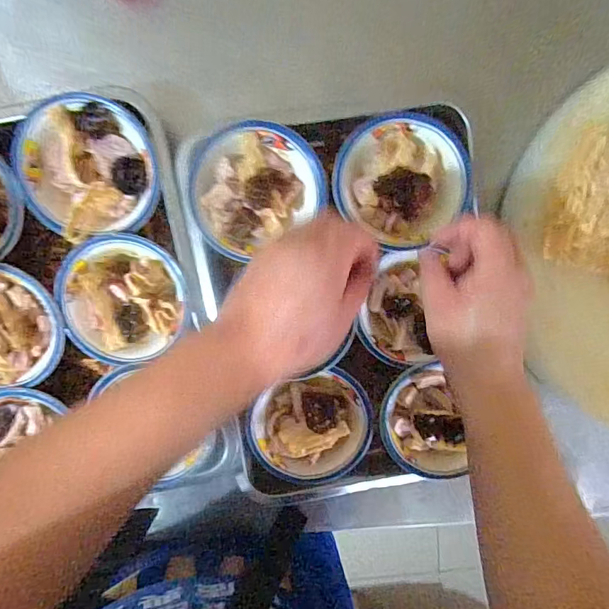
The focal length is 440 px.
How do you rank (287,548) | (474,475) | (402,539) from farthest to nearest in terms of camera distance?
(402,539)
(287,548)
(474,475)

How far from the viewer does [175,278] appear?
17.13 inches

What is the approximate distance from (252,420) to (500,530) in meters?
0.244

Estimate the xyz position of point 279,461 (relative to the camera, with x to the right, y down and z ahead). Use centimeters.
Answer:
(-2.6, 16.5, 46.4)

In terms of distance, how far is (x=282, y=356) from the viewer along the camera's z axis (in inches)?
11.06

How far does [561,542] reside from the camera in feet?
1.028

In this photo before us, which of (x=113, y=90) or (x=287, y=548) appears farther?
(x=287, y=548)

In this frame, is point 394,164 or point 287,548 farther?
point 287,548

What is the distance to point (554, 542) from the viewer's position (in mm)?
315

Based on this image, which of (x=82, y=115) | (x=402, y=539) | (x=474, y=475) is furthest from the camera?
(x=402, y=539)

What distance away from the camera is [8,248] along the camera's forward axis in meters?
0.431

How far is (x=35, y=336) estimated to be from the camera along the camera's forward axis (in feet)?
1.466

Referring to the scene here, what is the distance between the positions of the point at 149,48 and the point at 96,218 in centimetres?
18.6

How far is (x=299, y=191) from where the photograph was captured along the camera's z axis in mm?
444

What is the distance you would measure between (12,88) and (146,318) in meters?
0.260

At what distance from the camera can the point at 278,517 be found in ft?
1.624

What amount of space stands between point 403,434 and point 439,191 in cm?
25.0

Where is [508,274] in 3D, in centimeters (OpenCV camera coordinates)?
(14.1, -2.1, 30.3)

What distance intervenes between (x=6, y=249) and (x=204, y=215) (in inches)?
7.46

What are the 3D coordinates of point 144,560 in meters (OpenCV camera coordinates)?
(-0.166, 0.267, 0.461)

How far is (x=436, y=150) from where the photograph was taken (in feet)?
1.400

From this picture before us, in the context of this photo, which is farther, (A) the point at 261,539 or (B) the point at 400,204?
(A) the point at 261,539

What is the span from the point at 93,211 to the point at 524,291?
14.98 inches
